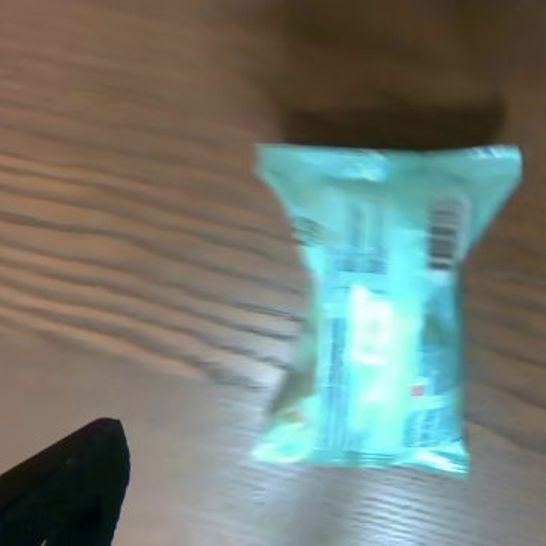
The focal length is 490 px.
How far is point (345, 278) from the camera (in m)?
0.16
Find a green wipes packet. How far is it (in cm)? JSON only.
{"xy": [393, 211], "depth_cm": 15.8}
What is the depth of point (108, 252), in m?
0.21
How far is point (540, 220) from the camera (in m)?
0.19
